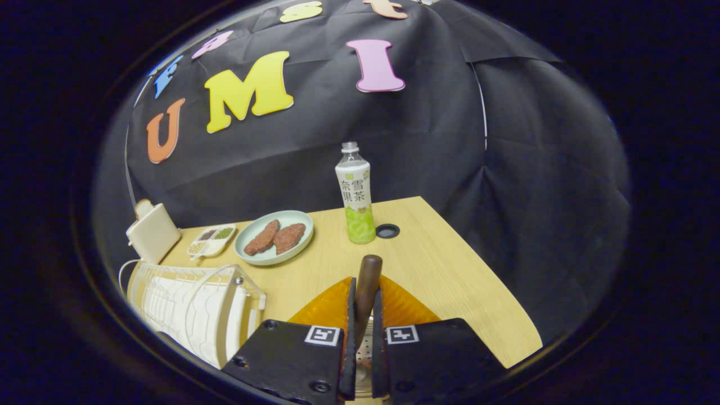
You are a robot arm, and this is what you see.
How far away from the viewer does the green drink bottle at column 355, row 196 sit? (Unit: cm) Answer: Roughly 28 cm
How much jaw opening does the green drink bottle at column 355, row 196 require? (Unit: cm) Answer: Roughly 5 cm
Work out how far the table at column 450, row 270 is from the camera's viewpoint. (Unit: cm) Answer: Roughly 25 cm
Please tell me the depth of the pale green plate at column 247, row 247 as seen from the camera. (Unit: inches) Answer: Roughly 13 in
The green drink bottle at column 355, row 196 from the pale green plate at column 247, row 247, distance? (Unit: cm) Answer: Roughly 27 cm
